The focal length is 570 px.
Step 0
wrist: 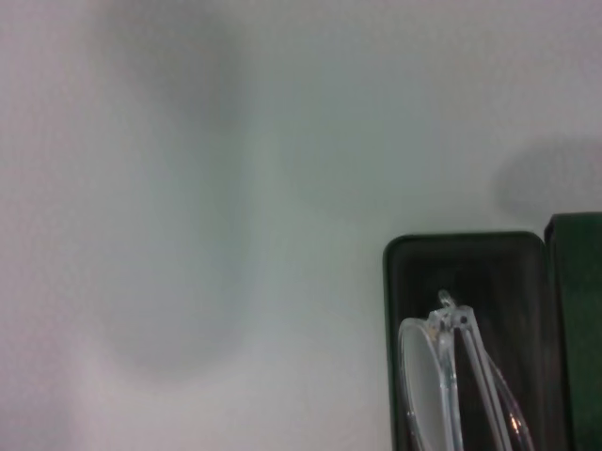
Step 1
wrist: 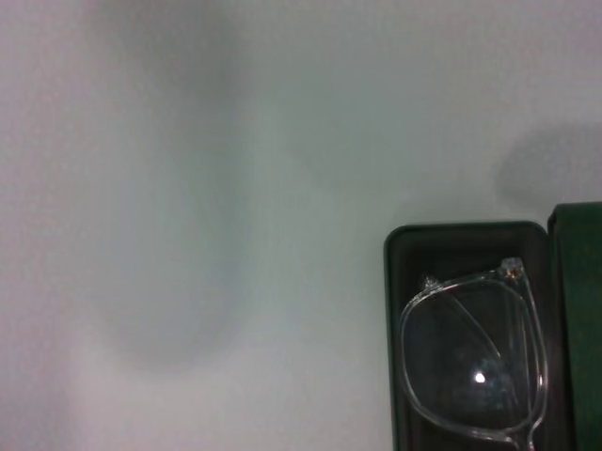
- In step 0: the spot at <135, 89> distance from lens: 10.4 inches
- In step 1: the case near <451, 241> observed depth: 9.1 inches
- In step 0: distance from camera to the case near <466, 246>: 9.2 inches
